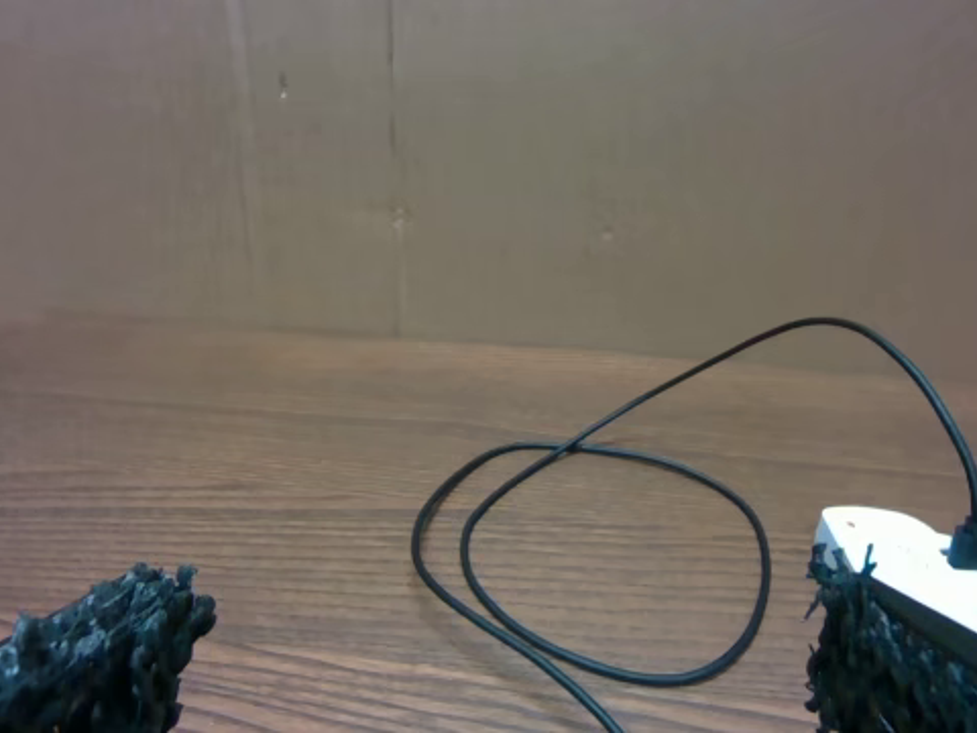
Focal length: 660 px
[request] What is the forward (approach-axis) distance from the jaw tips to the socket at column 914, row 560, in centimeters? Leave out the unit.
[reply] 15.9
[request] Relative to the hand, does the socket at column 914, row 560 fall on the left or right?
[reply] right
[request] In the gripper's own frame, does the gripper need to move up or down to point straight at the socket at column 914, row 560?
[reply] down
